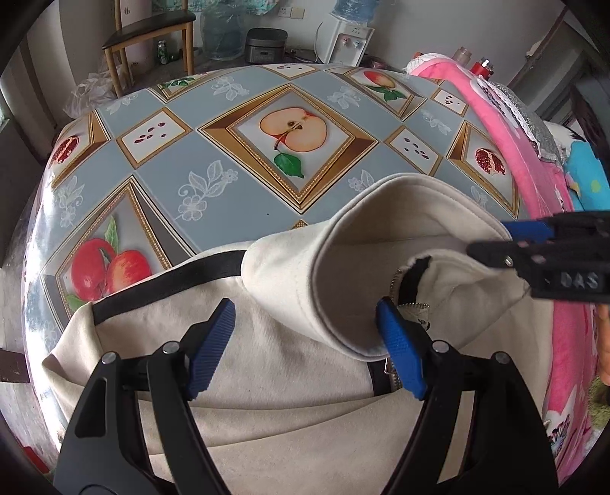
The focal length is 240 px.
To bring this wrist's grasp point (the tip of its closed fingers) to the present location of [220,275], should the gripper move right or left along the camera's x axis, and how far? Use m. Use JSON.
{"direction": "left", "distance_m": 0.052}

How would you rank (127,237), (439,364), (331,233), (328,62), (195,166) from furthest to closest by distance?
(328,62) > (195,166) > (127,237) > (331,233) > (439,364)

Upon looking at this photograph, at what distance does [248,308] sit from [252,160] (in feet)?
0.399

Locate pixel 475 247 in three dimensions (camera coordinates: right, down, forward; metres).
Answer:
(0.113, 0.003, 0.126)

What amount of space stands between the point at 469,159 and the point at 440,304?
23.4cm

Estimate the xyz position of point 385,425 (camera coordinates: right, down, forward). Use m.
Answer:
(0.050, 0.116, 0.108)

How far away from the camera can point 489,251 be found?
0.383ft

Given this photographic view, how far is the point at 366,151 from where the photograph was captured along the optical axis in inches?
8.62

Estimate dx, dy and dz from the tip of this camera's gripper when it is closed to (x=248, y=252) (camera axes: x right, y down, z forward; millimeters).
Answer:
(-32, -29, 0)

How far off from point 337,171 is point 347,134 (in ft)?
0.186

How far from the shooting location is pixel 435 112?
0.965ft

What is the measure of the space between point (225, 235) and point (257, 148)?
8.6 centimetres

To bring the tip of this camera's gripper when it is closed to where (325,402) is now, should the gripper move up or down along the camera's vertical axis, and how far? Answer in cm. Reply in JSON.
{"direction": "down", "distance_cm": 6.1}

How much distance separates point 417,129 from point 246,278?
0.931 feet

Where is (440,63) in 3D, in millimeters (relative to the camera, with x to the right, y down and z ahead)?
(341, -454, 386)

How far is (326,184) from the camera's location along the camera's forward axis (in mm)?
190

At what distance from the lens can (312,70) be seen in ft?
0.876

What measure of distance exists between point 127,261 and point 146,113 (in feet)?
0.573

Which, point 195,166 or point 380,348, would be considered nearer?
point 380,348

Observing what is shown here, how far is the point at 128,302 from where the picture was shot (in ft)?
0.360

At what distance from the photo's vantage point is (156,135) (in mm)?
178

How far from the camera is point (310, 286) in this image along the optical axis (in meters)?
0.084

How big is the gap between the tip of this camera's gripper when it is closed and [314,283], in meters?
0.050

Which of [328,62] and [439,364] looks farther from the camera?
[328,62]

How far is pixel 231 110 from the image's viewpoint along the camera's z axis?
0.206 meters

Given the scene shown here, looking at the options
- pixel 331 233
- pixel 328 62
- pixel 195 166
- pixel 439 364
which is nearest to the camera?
pixel 439 364

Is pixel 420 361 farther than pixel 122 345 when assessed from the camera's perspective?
No
